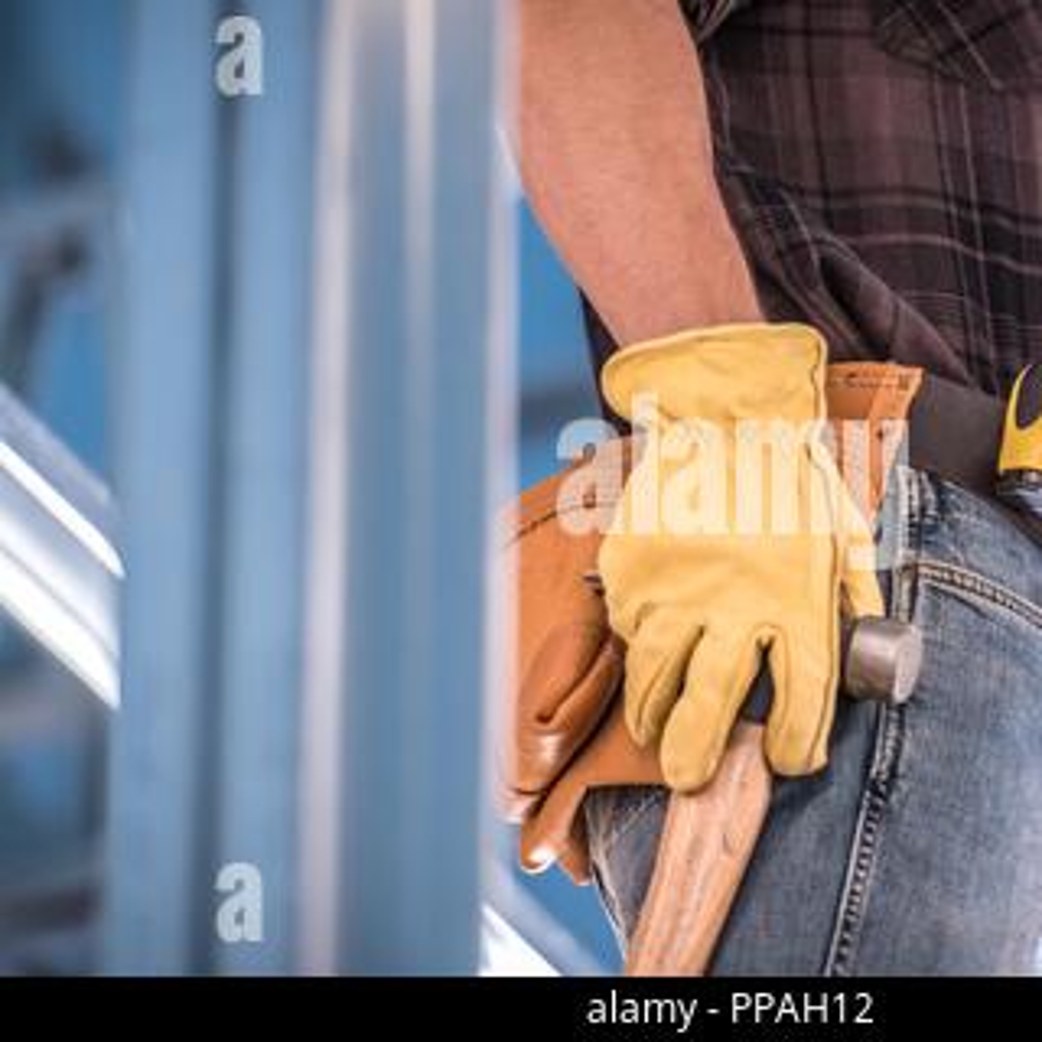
* **the yellow leather work glove @ (731, 545) maximum length:** 0.2 meters
* **the brown leather pouch @ (584, 646) / the glove cuff @ (721, 376) larger:** the brown leather pouch
* **lens-to-brown leather pouch @ (584, 646) distance:** 1.5 meters
